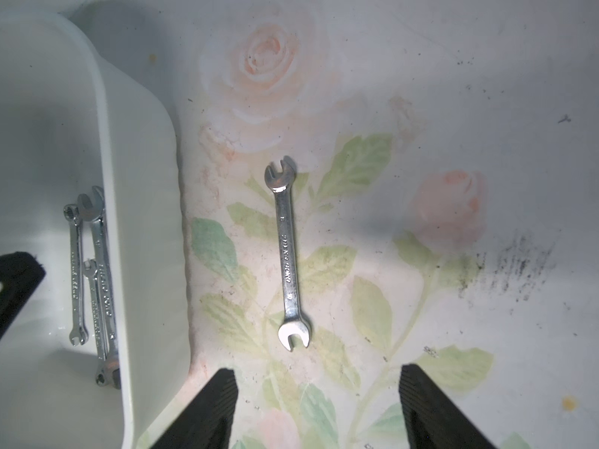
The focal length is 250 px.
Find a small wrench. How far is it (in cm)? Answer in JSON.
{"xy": [294, 326], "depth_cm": 17.7}
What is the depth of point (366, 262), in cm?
16.8
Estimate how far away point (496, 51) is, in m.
0.145
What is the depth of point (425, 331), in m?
0.163
